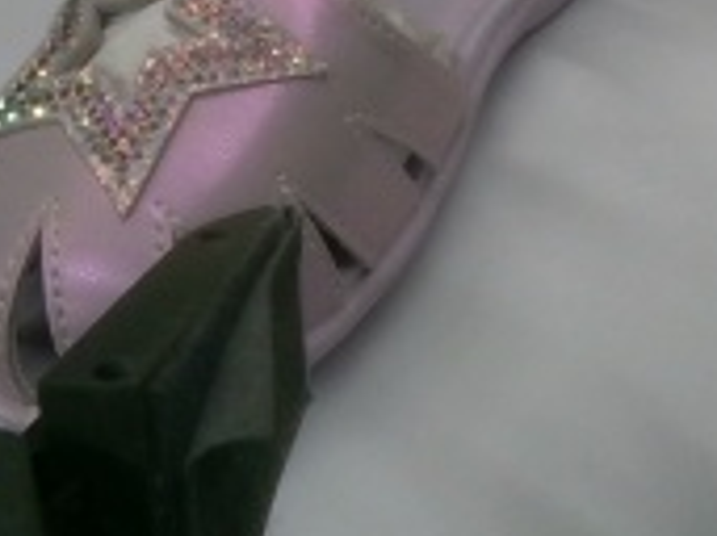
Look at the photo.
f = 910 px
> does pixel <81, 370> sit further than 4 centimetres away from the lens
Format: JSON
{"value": true}
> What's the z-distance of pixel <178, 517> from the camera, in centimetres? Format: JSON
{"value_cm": 7.2}
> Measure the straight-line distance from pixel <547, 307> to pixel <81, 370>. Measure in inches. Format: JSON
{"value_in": 3.7}
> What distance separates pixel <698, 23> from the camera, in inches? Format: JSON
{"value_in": 7.2}
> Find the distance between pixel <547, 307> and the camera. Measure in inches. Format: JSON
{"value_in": 5.9}
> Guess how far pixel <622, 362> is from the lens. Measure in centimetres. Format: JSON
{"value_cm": 14.3}
